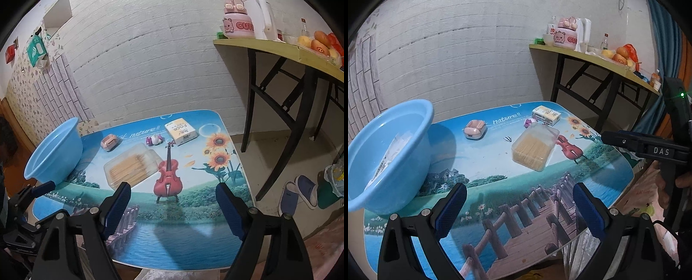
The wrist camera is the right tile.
Say how far the pink earbud case @ 474,130 is from the spot at 470,178. (Unit: centimetres) Roughly is fine.
Answer:
10 cm
Say how far the spot at 457,179 is from the spot at 603,72. (Unit: centimetres) Roughly is fine.
Answer:
87 cm
Say how far the spot at 460,228 is from the spot at 523,207. (Unit: centimetres) Roughly is fine.
Answer:
9 cm
Say how far the spot at 613,111 is from the spot at 573,107. (Unit: centimetres) Roughly is fine.
Answer:
68 cm
what depth is the pink earbud case @ 474,130 at
(Unit: centimetres) Roughly is fine.
Answer:
25 cm
camera to the spot at 573,107 distance pls
(Unit: centimetres) Roughly is fine.
Answer:
113 cm
depth from camera for the spot at 523,207
(Unit: centimetres) Roughly is fine.
Answer:
16 cm
